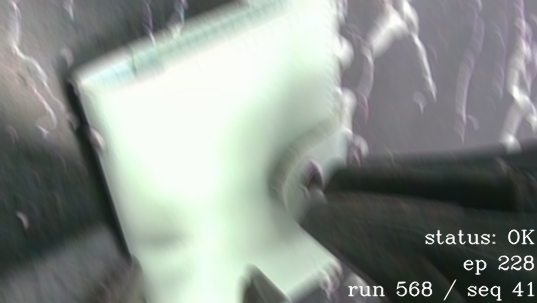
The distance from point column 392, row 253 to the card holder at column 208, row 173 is 5.3 centimetres.
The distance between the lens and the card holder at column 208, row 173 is 15.7 centimetres.
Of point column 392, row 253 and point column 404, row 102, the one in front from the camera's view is point column 392, row 253.
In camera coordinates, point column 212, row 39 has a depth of 14.9 centimetres.
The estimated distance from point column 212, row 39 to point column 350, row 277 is 15.2 centimetres.
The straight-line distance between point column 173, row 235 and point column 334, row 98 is 6.5 centimetres.
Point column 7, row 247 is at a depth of 14.3 centimetres.
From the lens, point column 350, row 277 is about 26.3 centimetres away.
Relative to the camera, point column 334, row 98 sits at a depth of 18.1 centimetres.
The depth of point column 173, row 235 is 15.9 centimetres.
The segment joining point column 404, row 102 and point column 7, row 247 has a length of 16.4 centimetres.
